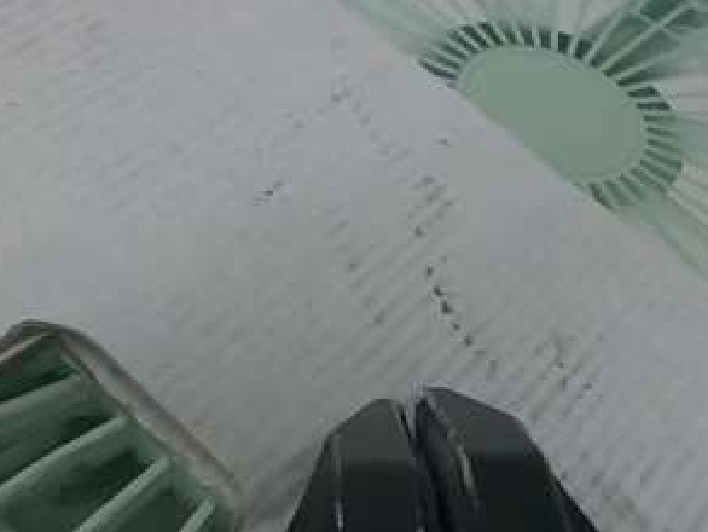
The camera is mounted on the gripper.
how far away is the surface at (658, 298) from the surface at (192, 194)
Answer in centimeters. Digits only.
6.0
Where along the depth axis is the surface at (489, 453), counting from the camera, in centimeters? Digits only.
8.1
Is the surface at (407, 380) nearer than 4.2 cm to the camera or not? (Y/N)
N
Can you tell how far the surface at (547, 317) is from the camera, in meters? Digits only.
0.116
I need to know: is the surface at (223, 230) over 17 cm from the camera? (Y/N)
N
